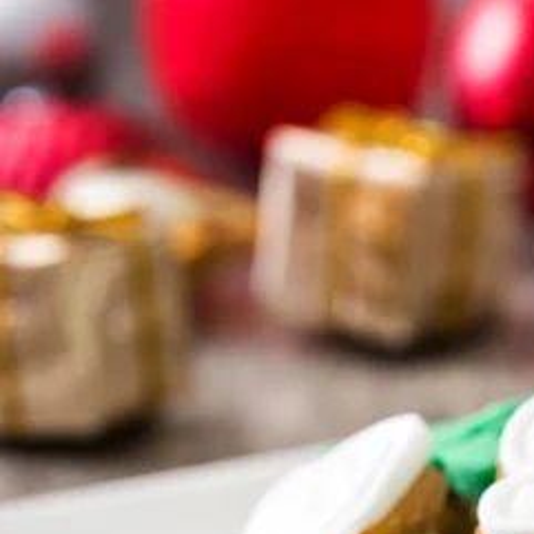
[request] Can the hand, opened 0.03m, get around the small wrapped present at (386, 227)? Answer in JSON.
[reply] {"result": false}
